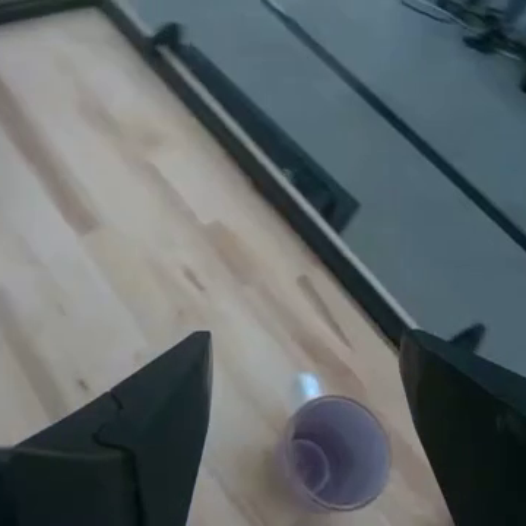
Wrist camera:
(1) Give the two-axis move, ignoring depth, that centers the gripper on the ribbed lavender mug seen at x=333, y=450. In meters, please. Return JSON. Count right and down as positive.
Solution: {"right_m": 0.048, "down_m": 0.222}
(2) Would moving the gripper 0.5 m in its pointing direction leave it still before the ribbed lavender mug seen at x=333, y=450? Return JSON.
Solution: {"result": false}
